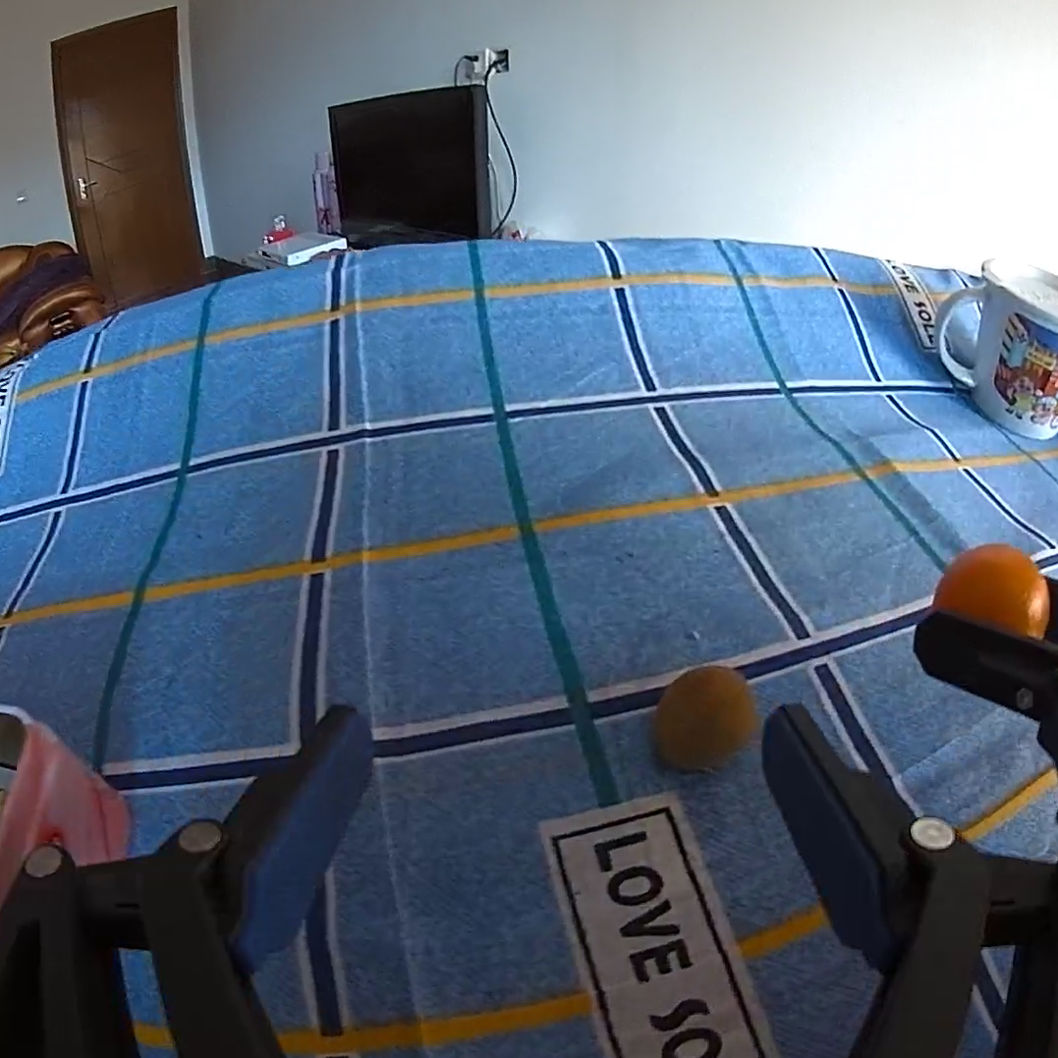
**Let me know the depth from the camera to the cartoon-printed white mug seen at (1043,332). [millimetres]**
250

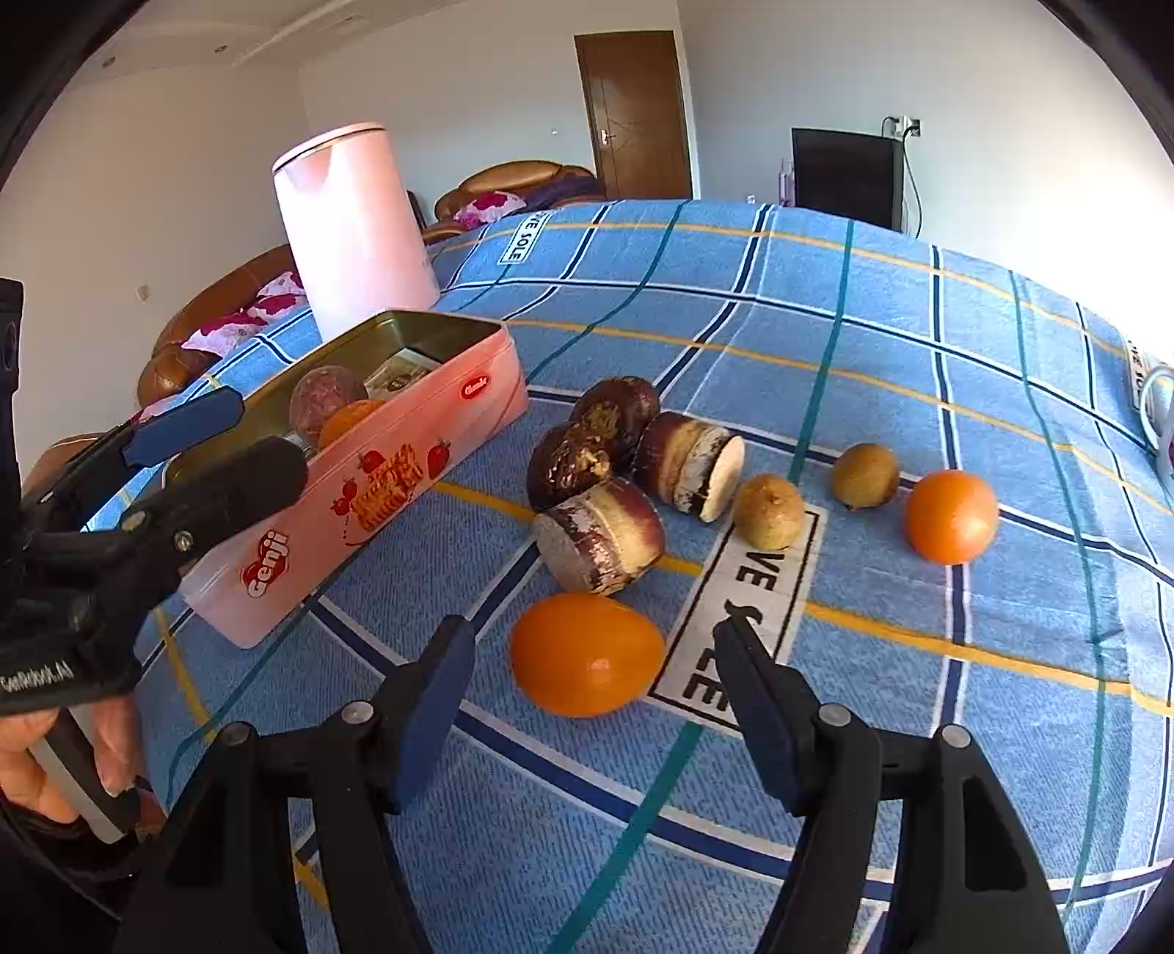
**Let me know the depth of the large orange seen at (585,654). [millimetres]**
107

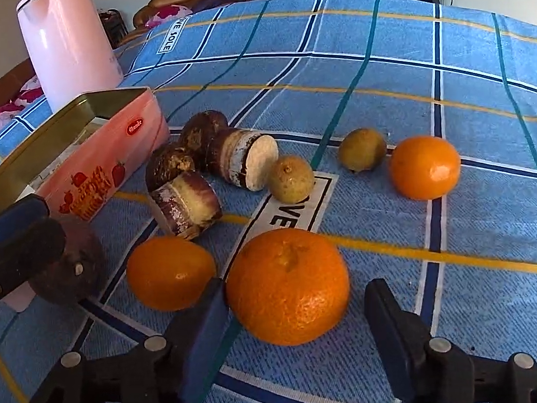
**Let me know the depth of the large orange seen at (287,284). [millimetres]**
98

